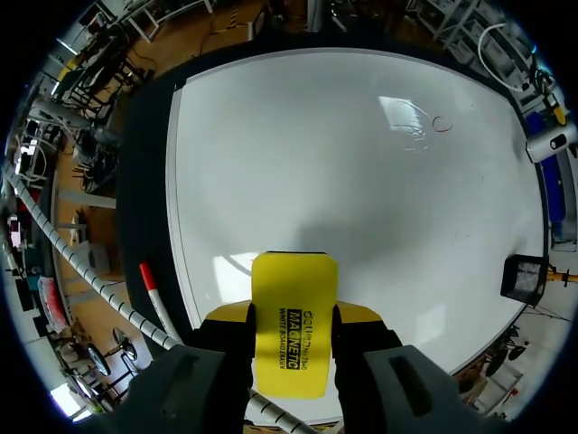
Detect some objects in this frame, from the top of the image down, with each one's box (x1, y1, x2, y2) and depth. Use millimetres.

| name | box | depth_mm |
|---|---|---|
| white whiteboard | [166, 49, 544, 373] | 186 |
| red marker | [139, 262, 182, 344] | 191 |

